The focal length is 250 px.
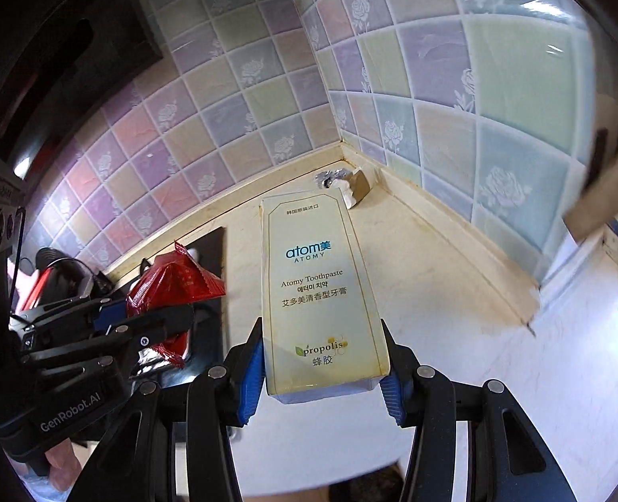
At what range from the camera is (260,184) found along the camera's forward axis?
526 mm

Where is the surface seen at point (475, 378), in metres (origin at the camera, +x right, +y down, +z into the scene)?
(0.143, 0.108, 0.154)

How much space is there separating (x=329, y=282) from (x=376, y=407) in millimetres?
141

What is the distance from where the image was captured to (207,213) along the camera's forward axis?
52.7cm

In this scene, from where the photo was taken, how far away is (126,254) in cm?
52.2

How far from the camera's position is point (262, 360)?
91mm

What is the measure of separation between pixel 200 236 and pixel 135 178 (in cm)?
22.4

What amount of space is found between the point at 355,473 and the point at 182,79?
64.1 centimetres

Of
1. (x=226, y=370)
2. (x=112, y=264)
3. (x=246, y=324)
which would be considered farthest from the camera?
(x=112, y=264)

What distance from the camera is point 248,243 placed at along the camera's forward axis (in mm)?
394

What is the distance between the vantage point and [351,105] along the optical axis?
0.384m

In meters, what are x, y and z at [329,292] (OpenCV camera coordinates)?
(0.009, 0.018, 0.106)

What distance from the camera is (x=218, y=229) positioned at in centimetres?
46.6

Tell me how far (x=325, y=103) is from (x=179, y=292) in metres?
0.499

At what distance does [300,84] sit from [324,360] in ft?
1.724

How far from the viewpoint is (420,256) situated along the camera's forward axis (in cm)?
26.5

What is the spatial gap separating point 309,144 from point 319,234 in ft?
1.491

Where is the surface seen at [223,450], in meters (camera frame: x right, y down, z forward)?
(-0.022, 0.048, 0.042)

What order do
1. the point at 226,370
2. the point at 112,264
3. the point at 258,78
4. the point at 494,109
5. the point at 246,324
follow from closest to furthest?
the point at 226,370 → the point at 494,109 → the point at 246,324 → the point at 258,78 → the point at 112,264

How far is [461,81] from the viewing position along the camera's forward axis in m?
0.150

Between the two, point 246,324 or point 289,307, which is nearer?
point 289,307

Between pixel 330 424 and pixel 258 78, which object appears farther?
pixel 258 78

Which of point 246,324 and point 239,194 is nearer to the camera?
point 246,324
